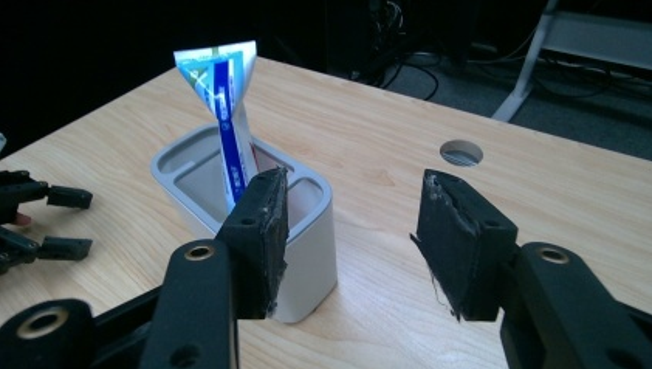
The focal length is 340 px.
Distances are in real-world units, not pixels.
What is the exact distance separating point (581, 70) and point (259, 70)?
6.014 feet

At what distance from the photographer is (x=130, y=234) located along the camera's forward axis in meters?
0.363

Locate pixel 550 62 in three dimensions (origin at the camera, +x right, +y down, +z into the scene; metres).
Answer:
(1.170, -0.634, 1.740)

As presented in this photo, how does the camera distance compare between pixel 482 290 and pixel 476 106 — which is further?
pixel 476 106

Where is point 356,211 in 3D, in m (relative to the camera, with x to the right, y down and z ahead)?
(0.033, 0.029, 0.356)

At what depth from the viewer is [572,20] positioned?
50.97 inches

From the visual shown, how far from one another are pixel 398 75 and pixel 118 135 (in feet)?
5.197

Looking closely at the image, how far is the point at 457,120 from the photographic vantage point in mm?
450

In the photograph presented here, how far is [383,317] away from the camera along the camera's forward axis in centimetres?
27.8

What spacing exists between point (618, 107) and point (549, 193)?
5.192ft

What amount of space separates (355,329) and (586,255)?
0.715ft

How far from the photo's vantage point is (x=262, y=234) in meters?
0.074

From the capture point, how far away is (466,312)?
3.08 inches

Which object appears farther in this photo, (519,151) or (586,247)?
(519,151)

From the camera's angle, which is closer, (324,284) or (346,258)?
(324,284)

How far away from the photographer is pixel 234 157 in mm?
234

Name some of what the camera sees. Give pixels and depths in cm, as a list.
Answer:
- caddy (308, 231): 21.2 cm
- tube (225, 107): 22.6 cm

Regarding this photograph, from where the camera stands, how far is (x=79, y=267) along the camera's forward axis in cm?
33.9
